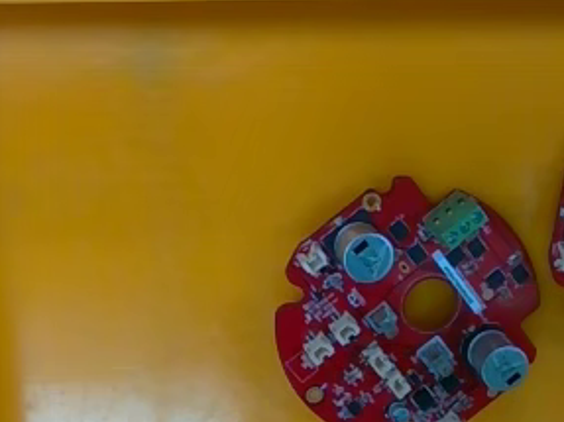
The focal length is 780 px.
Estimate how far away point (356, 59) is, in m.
0.242
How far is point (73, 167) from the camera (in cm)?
25.1
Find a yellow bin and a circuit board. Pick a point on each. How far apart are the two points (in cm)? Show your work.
Yellow bin: at (93, 50), depth ≈ 23.9 cm
Circuit board: at (350, 342), depth ≈ 25.8 cm
Offset across the image ≈ 12.4 cm
Depth offset = 25.8 - 23.9 = 1.9 cm
Distance = √(offset across the image² + depth offset²) = √(12.4² + 1.9²) = 12.5 cm
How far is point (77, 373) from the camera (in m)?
0.276
